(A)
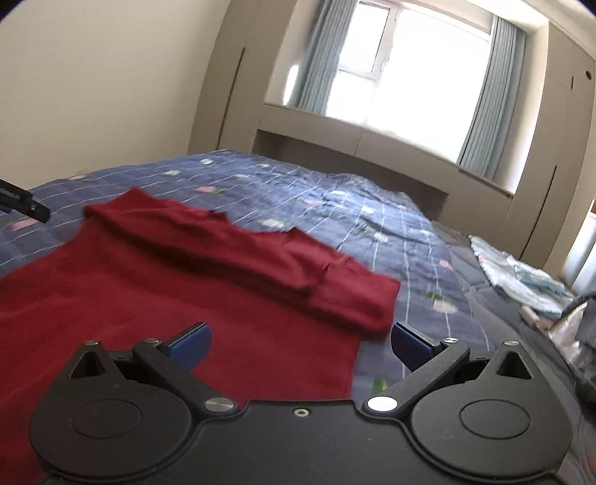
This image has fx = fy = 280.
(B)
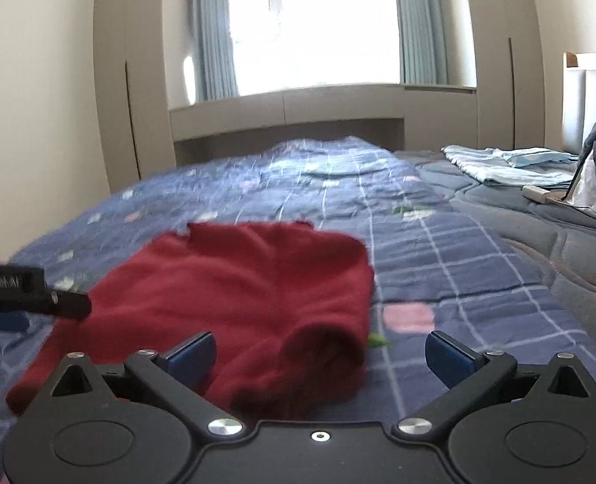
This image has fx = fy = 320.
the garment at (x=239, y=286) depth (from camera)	24 centimeters
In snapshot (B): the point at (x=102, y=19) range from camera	146 centimeters
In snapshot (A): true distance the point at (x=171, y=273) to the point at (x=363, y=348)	24 centimeters
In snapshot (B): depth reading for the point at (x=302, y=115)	173 centimeters
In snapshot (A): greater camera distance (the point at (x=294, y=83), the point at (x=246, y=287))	The point at (x=294, y=83)
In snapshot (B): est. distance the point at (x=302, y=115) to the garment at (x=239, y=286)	167 centimeters
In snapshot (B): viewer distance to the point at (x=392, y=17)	187 centimeters
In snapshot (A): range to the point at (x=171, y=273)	31 centimeters
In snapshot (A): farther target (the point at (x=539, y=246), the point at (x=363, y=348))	The point at (x=539, y=246)
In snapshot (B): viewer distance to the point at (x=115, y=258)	44 centimeters
